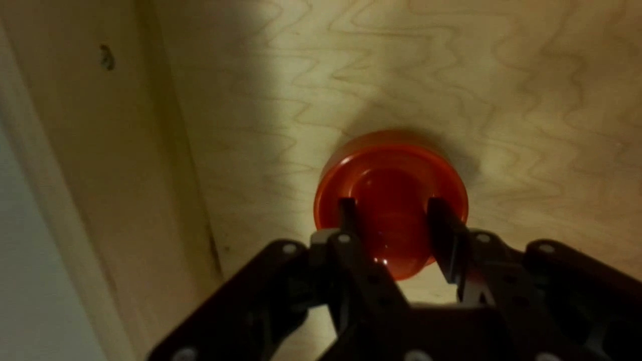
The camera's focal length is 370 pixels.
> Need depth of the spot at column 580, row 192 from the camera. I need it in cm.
20.8 centimeters
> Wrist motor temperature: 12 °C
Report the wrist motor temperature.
12 °C
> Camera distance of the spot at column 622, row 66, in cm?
18.3 centimeters
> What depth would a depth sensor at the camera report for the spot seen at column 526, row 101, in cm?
19.3 centimeters
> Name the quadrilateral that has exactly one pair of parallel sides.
A trapezoid (trapezium in British English)
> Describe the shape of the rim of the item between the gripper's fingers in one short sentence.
The rim is round.
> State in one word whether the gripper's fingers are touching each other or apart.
Apart
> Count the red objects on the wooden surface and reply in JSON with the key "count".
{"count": 1}
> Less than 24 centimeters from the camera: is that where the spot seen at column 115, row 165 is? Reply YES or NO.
YES
